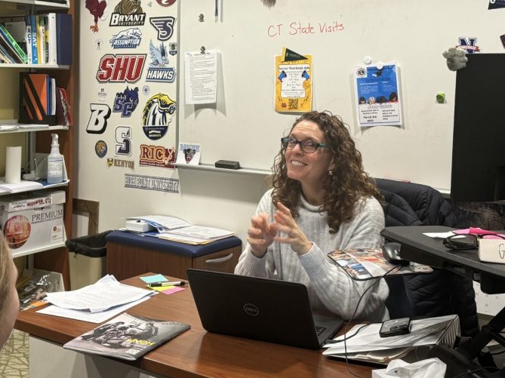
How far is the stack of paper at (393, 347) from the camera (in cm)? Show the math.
Opposite edges: (324, 349), (458, 336)
True size ~ 31.9 cm
Size in the image = sqrt((458 - 324)**2 + (349 - 336)**2) = 135 px
Focal length ~ 740 px
Distance from the camera = focal length * true size / size in the image = 740 * 31.9 / 135 = 174.9 cm
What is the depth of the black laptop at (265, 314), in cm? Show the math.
Opposite edges: (193, 299), (343, 322)
True size ~ 37.2 cm
Size in the image = sqrt((343 - 193)**2 + (322 - 299)**2) = 152 px
Distance from the camera = focal length * true size / size in the image = 740 * 37.2 / 152 = 181.1 cm
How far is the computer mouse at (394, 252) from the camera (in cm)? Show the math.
Opposite edges: (387, 242), (401, 266)
True size ~ 6.3 cm
Size in the image = sqrt((401 - 387)**2 + (266 - 242)**2) = 28 px
Distance from the camera = focal length * true size / size in the image = 740 * 6.3 / 28 = 166.5 cm
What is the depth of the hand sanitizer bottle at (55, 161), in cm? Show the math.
Opposite edges: (56, 133), (56, 183)
True size ~ 29.9 cm
Size in the image = 183 - 133 = 50 px
Distance from the camera = focal length * true size / size in the image = 740 * 29.9 / 50 = 442.5 cm
